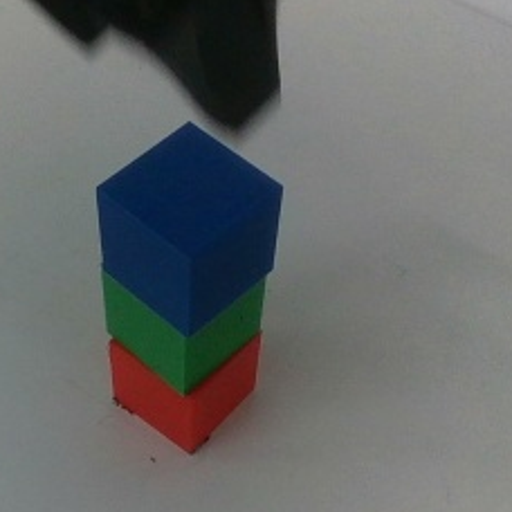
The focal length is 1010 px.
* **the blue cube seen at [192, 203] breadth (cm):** 6.8
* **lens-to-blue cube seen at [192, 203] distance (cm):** 36.7
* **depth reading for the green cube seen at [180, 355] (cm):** 40.6
